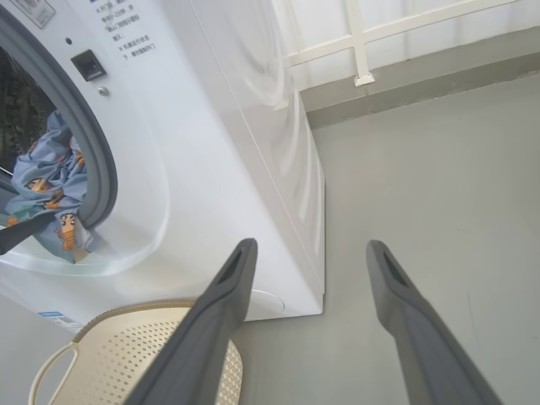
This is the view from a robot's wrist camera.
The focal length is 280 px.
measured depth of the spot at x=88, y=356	48 centimeters
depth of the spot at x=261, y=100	34 centimeters
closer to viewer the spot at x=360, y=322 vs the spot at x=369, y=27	The spot at x=360, y=322
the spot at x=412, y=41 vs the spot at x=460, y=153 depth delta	26 centimeters
